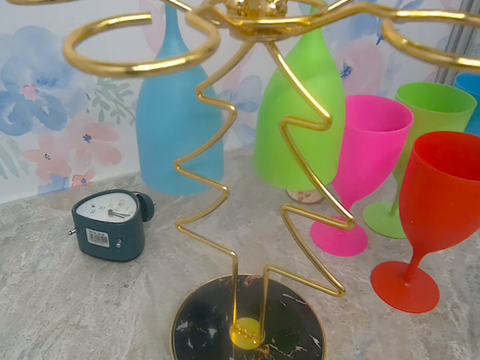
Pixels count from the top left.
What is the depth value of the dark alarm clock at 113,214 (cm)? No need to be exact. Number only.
48
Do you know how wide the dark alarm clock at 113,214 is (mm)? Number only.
86
